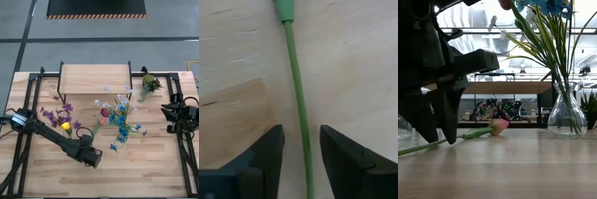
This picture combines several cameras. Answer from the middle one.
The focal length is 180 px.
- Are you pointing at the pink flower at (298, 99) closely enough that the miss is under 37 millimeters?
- yes
